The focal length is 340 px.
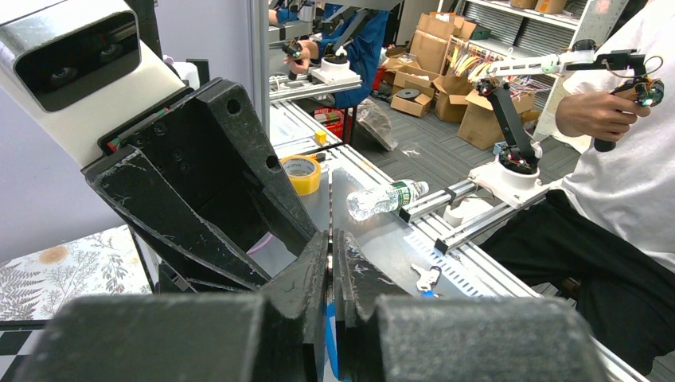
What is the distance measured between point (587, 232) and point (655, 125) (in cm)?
27.9

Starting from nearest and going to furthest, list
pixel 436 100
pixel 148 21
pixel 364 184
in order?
pixel 148 21 < pixel 364 184 < pixel 436 100

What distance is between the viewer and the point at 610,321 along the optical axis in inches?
29.44

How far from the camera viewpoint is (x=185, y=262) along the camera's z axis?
163mm

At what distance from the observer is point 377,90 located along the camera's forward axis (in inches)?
139.42

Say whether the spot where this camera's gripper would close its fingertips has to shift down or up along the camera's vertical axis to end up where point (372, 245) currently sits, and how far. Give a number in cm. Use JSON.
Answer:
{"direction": "down", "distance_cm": 8.7}

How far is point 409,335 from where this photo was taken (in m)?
0.03

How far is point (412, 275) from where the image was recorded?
65.9cm

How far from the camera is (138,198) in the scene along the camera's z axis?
0.14 m

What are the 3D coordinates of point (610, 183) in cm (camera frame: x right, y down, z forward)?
(66.6, -2.8, 82.9)

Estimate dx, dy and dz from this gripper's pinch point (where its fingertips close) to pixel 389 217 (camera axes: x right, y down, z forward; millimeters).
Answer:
(118, 34, 638)

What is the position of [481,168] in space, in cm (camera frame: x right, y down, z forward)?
(37.1, -6.9, 89.2)

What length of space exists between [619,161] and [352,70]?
0.95 meters

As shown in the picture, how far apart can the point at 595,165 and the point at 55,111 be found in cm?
103.9

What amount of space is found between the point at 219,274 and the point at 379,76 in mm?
3606

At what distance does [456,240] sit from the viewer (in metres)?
0.72

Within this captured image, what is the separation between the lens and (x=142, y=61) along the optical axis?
15.0 centimetres

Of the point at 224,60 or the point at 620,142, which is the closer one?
the point at 224,60

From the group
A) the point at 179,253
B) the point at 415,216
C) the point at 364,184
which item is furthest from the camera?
the point at 364,184

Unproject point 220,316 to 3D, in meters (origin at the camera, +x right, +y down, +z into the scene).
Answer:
(-0.011, 0.012, 0.032)

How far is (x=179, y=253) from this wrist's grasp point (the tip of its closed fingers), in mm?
75

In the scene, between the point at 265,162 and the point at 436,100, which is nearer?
the point at 265,162

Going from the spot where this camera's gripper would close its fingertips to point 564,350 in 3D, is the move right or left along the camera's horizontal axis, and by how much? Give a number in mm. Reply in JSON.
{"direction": "right", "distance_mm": 22}

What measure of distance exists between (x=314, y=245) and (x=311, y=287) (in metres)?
0.04

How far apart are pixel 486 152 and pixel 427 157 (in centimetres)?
56.4

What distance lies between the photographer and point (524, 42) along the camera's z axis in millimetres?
3354
